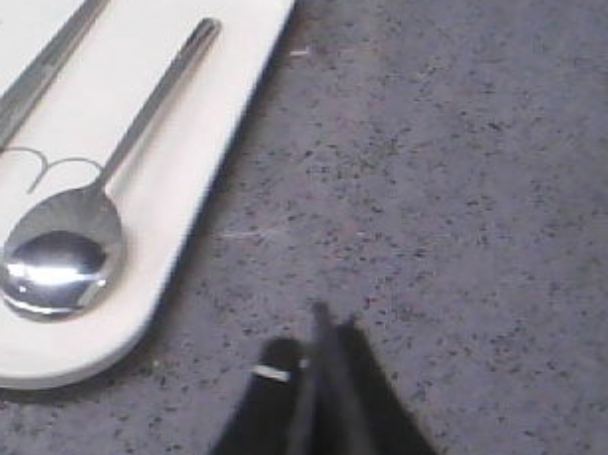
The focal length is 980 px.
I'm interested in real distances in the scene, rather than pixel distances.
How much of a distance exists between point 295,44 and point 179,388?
194mm

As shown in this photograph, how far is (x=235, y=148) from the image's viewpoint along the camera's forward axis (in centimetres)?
37.8

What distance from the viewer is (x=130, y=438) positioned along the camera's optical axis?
28.0 centimetres

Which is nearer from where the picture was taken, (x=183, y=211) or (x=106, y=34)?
(x=183, y=211)

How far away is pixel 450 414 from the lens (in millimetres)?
296

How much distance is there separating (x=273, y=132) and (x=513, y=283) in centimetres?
11.3

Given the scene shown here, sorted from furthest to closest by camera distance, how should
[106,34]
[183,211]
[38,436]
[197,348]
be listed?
[106,34]
[183,211]
[197,348]
[38,436]

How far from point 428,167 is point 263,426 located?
0.29 m

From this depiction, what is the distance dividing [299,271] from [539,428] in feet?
0.30

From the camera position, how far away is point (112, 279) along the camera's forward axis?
0.32 metres

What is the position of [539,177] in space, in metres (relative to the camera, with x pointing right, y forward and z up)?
(0.092, 0.382, 0.019)

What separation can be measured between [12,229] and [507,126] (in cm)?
20.1

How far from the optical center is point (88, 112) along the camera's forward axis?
384mm

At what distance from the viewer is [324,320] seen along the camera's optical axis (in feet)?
1.04

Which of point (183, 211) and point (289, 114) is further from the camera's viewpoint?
point (289, 114)

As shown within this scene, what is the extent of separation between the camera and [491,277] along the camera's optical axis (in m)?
0.34

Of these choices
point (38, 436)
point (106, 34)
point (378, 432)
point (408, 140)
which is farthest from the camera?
point (106, 34)

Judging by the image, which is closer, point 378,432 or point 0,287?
point 378,432

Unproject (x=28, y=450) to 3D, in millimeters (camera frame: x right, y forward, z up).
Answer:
(-75, 275, -60)

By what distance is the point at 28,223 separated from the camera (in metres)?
0.32

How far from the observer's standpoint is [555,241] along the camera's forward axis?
356 millimetres

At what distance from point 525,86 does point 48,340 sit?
0.777ft

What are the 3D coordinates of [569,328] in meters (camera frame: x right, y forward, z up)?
(0.087, 0.325, -0.033)
